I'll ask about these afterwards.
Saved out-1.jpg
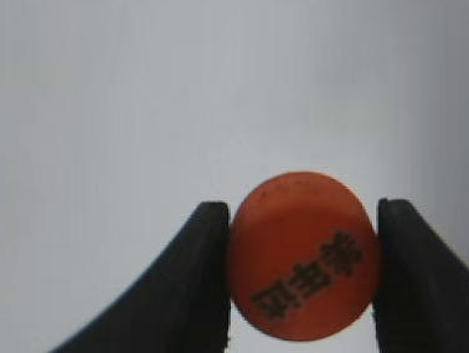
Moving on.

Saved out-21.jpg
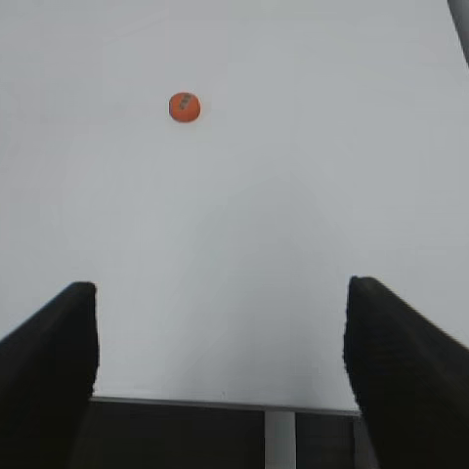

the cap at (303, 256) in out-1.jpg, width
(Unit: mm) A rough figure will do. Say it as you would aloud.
twenty-seven millimetres
